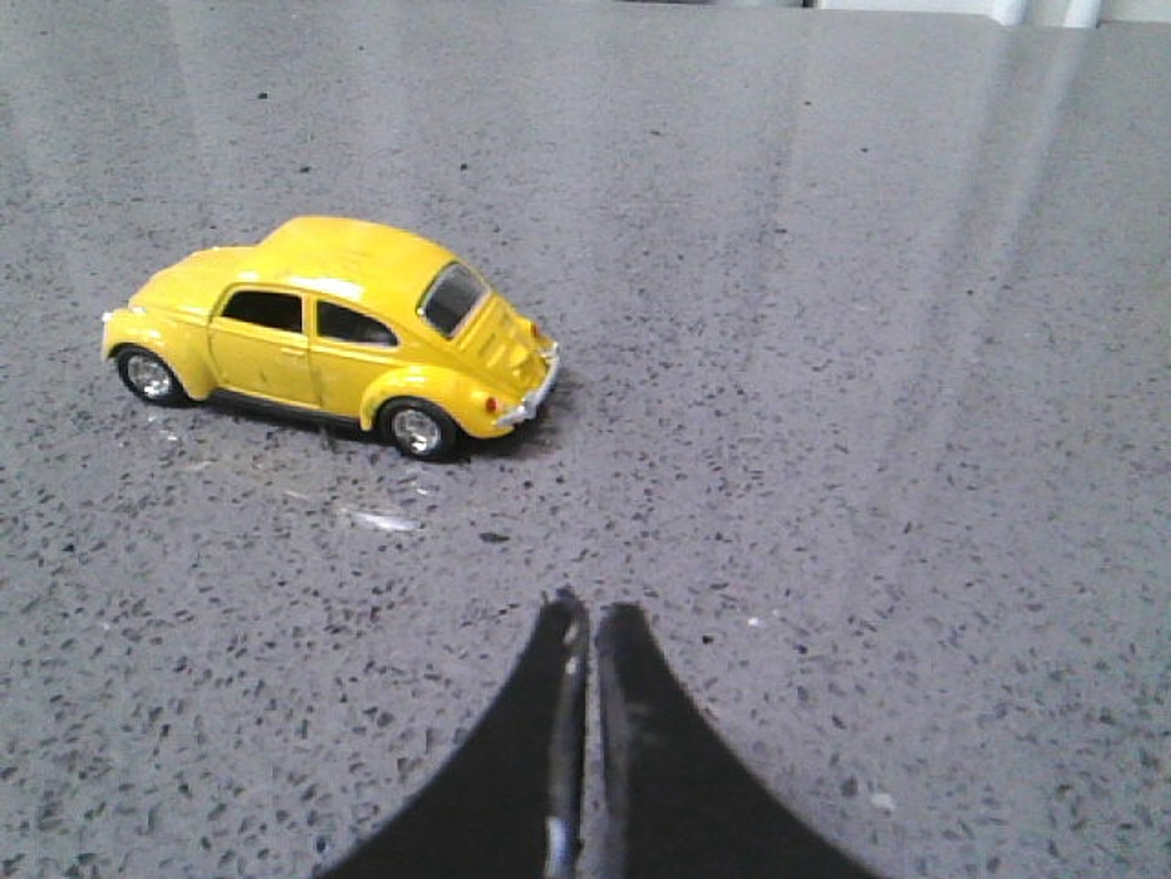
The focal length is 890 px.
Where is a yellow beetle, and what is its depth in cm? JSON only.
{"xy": [355, 321], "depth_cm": 20.1}
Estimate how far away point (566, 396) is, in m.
0.234
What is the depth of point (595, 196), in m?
0.339
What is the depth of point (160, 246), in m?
0.292
